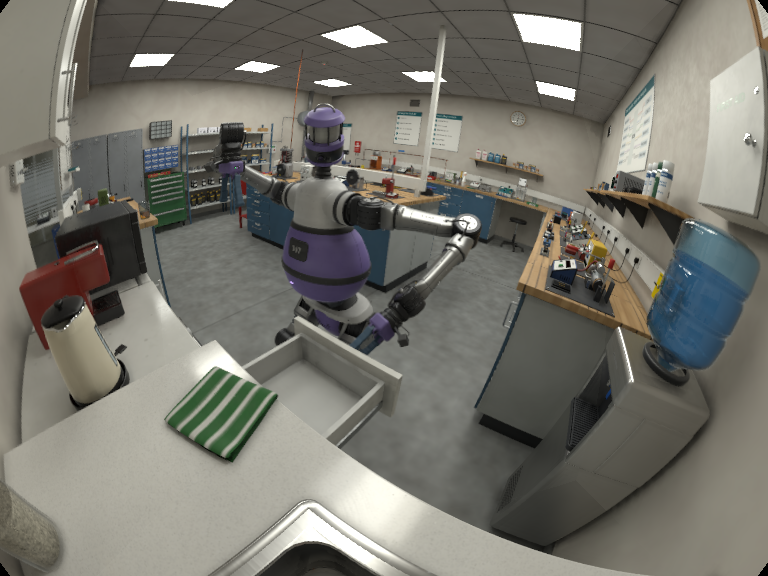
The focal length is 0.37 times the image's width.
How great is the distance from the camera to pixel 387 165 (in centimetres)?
603.1

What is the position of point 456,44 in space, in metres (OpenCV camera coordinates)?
(0.797, -2.675, 2.248)

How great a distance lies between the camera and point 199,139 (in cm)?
400.8

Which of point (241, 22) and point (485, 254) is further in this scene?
point (485, 254)

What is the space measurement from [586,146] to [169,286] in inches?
250.81

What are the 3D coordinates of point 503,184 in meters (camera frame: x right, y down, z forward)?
(2.234, -1.935, 4.762)

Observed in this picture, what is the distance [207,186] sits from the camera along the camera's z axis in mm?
4252

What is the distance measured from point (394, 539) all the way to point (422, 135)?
6207mm

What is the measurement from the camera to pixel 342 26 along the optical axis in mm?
2064

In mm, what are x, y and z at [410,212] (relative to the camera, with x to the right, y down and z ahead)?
(88, -250, 919)

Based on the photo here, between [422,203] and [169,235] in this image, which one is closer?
[422,203]

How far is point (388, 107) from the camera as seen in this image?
5.477m

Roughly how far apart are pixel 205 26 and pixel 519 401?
162.48 inches

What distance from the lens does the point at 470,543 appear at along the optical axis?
10.13 inches

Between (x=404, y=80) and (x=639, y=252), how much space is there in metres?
4.733

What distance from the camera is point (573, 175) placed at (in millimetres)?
3979

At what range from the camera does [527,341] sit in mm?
1164

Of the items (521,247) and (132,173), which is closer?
(132,173)

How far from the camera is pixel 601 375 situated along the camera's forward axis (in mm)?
737

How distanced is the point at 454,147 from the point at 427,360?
4.653 metres

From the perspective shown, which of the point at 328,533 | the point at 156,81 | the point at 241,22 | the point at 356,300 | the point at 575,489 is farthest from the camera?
the point at 156,81

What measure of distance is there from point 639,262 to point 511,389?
106.7 cm

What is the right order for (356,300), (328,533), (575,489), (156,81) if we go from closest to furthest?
(328,533) < (575,489) < (356,300) < (156,81)
